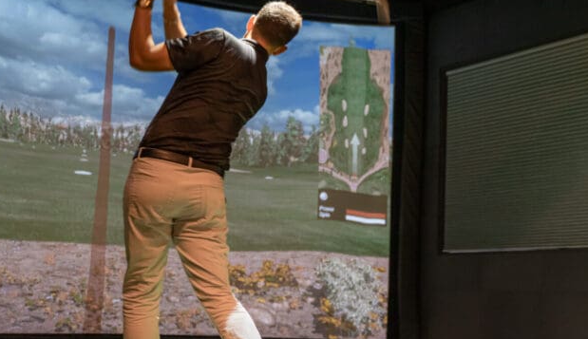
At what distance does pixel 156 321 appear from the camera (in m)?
2.67

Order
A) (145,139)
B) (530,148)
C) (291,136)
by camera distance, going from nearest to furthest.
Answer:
(145,139)
(530,148)
(291,136)

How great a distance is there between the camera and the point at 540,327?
5341mm

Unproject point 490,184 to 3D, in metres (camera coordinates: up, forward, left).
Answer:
(-0.11, 5.92, -1.49)

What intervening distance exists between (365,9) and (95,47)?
87.2 inches

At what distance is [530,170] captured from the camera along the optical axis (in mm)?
5635

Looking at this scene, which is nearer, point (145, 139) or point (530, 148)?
point (145, 139)

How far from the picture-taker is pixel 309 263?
252 inches

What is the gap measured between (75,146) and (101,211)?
1.72 ft

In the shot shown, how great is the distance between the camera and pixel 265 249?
6.41 m

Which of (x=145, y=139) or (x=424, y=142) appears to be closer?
(x=145, y=139)

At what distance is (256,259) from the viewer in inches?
251

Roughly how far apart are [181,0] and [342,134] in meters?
1.72

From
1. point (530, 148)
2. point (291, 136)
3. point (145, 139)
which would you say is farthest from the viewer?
point (291, 136)

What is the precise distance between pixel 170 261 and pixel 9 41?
2.02 metres

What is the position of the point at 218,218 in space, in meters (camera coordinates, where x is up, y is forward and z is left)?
(-0.17, 2.68, 0.26)

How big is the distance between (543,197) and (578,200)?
0.29 metres

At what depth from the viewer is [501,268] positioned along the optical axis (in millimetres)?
5718

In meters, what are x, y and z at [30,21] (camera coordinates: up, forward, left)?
(1.11, 6.02, 1.97)

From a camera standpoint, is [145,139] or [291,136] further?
[291,136]

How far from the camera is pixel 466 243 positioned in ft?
19.8

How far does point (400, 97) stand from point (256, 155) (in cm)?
131

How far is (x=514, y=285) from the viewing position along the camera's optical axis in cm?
560
